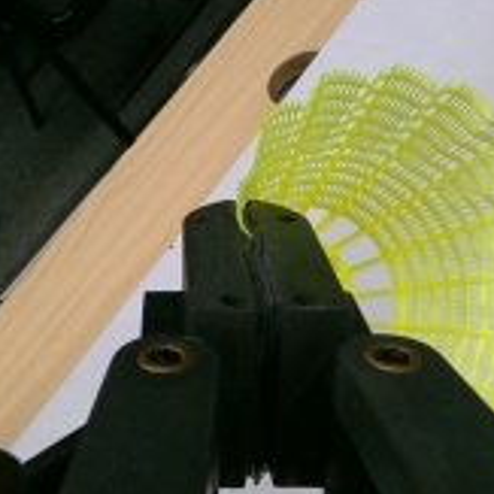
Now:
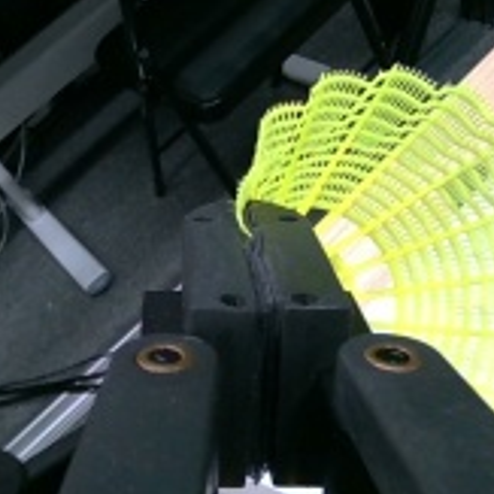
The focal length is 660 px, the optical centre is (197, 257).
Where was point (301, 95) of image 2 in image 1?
[177, 3]
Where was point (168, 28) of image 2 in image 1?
out of view
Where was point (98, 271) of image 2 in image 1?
out of view
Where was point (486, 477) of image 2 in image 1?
on the gripper
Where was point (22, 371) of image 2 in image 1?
out of view
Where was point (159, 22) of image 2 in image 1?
out of view
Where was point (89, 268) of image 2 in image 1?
out of view
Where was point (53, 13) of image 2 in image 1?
out of view
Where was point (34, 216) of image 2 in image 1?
out of view
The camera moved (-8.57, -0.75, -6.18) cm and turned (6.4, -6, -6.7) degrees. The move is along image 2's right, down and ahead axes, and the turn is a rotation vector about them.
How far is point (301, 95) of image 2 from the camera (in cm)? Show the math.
In image 1: (177, 3)
Lens distortion: small
Corrected for the turn = (177, 3) rotated by (-6.4, 6, 6.7) degrees = (270, 87)
Shift in x = 270 − 301 = -31 px
Pixels from centre = 270 − 197 = 73 px
Depth = (focal length × move right − pixels from centre × move ahead) ÷ shift = (660 × (-8.57) − 73 × (-6.18)) ÷ (-31) = (-5656.2 − (-451.14)) ÷ (-31) = -5205.06 ÷ (-31) = 167.9 cm
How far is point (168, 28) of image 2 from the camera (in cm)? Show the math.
In image 1: out of view, so can't triangulate
Depth by eye ≈ 124.3 cm
